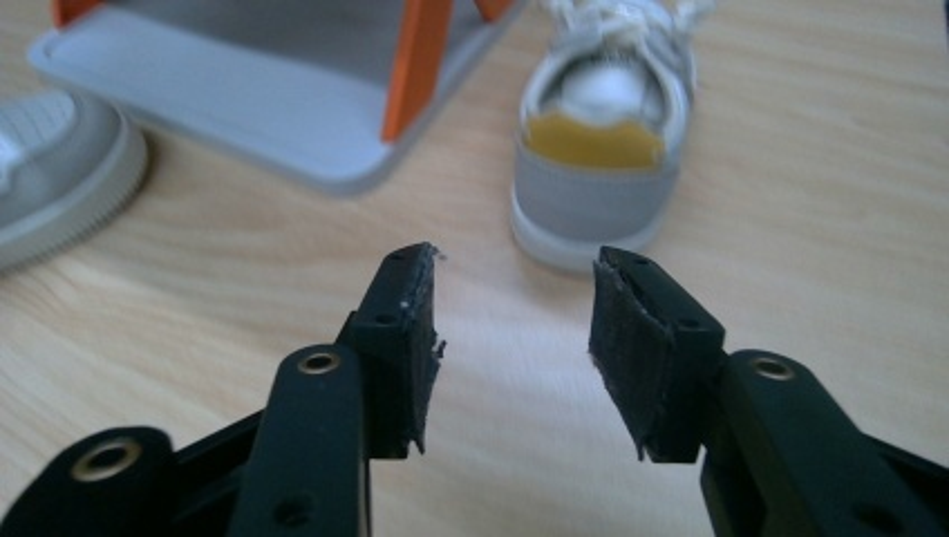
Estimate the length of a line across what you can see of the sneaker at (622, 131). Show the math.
Physical size ≈ 5.7 cm
Endpoints: (520, 110), (682, 144)
Size in the image = sqrt((682 - 520)^2 + (144 - 110)^2) = 166 px
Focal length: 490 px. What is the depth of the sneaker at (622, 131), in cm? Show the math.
Distance from the camera = focal length * physical size / size in the image = 490 * 5.7 / 166 = 16.8 cm
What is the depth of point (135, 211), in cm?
22.4
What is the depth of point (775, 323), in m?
0.18
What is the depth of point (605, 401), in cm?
17.0
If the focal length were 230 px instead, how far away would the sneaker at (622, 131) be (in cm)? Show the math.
Distance from the camera = focal length * physical size / size in the image = 230 * 5.7 / 166 = 7.9 cm
